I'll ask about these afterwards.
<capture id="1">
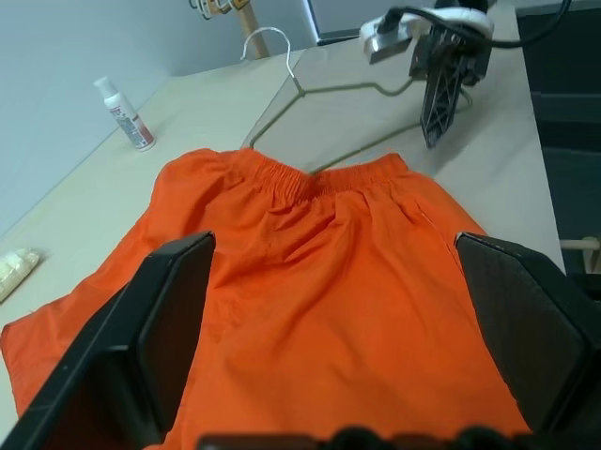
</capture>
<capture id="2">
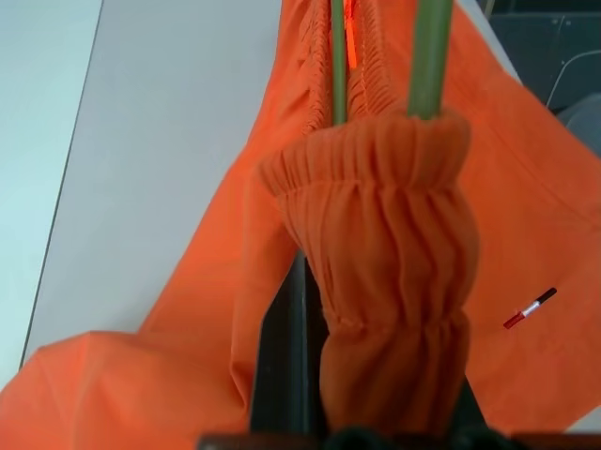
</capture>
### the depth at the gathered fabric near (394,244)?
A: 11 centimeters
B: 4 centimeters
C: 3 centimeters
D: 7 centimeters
D: 7 centimeters

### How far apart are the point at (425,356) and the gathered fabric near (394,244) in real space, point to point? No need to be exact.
2 centimeters.

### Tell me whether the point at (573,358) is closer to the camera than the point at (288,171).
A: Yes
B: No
B: No

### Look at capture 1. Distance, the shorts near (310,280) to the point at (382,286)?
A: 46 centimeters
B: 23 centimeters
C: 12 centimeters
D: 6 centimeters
D: 6 centimeters

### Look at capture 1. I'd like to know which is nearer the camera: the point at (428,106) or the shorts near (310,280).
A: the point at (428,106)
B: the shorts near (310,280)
B: the shorts near (310,280)

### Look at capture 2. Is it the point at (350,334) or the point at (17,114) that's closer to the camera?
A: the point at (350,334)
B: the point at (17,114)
A: the point at (350,334)

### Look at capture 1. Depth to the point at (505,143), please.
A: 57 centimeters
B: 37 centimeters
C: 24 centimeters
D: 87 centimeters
B: 37 centimeters

